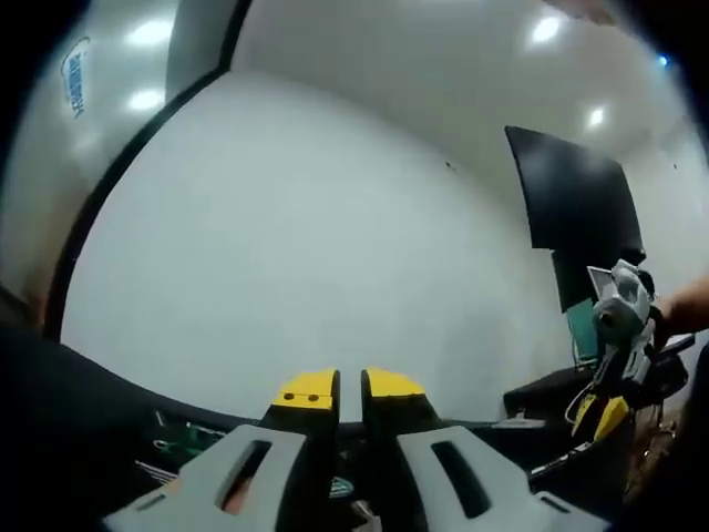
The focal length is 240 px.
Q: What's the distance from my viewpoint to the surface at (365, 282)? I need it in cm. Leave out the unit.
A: 81.2
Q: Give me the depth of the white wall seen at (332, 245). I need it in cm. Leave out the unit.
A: 80.2
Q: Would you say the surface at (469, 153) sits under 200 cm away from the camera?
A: Yes
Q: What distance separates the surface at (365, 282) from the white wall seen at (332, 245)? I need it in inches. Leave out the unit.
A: 6.6
